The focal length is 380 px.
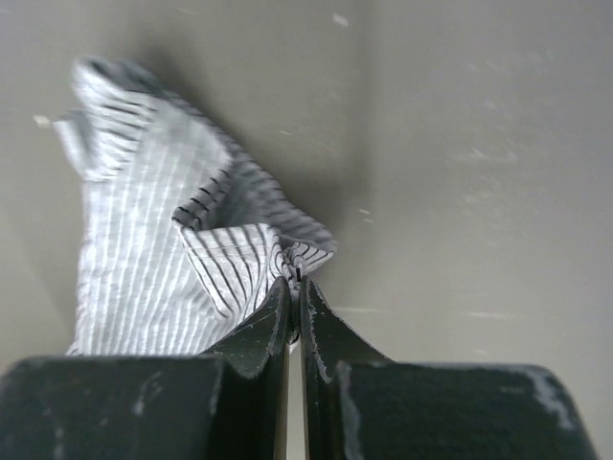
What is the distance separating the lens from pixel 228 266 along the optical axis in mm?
182

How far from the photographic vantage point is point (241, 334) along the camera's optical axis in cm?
8.8

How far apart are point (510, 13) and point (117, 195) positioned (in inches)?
7.67

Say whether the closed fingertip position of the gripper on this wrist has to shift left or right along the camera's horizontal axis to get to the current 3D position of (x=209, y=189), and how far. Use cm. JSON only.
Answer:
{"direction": "left", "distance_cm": 4.3}

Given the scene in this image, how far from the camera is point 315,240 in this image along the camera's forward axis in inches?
7.33

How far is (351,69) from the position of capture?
6.15 inches

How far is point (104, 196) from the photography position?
0.199 m

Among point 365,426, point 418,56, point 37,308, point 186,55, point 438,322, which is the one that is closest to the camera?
point 365,426

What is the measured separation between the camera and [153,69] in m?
0.175

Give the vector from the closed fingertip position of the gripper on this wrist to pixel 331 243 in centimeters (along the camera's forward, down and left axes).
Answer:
(4.1, -1.5, -1.7)

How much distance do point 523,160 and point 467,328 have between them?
0.308ft

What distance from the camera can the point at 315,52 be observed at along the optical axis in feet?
0.512

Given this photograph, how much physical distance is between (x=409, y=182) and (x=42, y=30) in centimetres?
19.0

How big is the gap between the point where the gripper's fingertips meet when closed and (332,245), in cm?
4.7

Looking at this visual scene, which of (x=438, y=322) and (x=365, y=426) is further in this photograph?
(x=438, y=322)

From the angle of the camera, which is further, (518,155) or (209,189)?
(209,189)

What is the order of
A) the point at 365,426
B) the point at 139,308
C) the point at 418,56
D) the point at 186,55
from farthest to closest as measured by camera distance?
1. the point at 139,308
2. the point at 186,55
3. the point at 418,56
4. the point at 365,426

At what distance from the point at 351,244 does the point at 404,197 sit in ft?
0.122

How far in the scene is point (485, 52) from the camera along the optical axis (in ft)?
0.468

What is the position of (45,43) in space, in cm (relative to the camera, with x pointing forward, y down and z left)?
(18.1, -9.3, 12.7)

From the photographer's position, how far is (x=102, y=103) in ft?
0.559

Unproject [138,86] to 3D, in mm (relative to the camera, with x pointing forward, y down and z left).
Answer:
(168, -66, 76)

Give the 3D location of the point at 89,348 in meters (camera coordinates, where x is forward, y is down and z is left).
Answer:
(0.246, 0.076, 0.143)

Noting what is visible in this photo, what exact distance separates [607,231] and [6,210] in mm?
338

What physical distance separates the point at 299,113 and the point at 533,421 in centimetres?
15.7

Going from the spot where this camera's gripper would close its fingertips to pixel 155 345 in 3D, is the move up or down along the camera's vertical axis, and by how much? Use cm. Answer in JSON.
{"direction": "down", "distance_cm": 5.0}

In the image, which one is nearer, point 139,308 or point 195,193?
point 195,193
